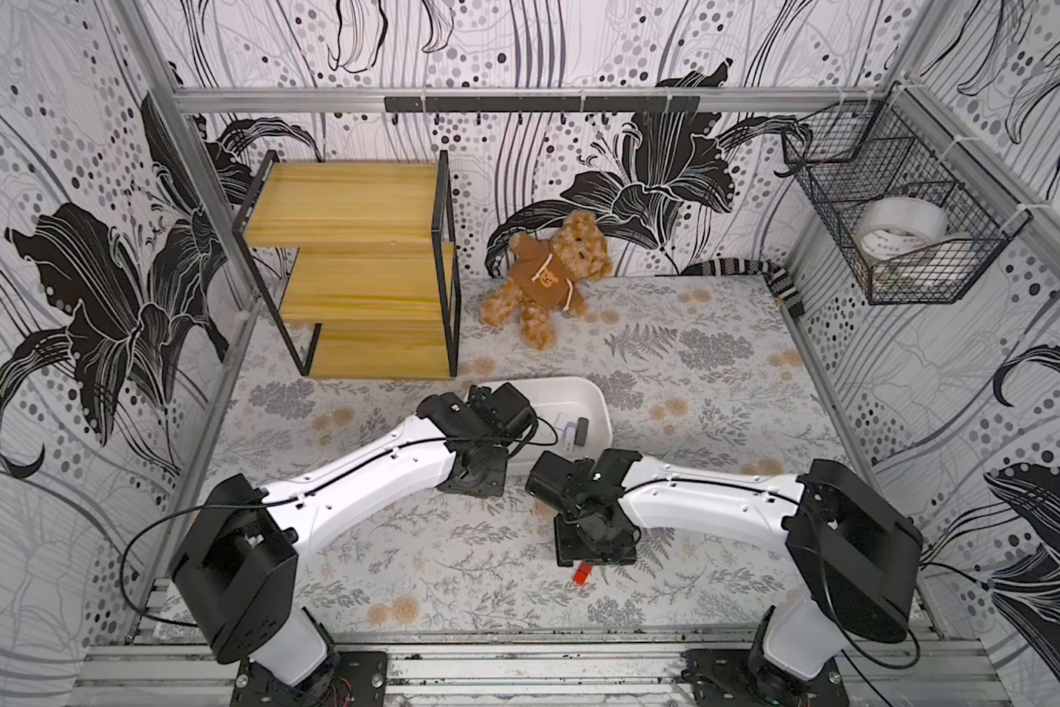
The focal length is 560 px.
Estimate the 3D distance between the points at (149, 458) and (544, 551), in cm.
65.4
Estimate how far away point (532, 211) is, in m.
1.143
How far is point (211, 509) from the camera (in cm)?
45.1
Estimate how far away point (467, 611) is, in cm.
81.2
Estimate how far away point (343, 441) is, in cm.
99.4
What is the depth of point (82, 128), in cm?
75.2
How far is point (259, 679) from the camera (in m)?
0.755
